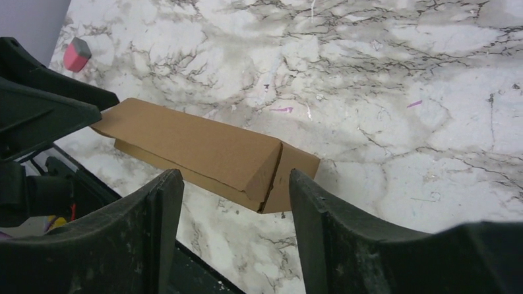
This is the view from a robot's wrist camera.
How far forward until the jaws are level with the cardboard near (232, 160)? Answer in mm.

About 36 millimeters.

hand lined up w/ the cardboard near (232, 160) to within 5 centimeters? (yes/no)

Yes.

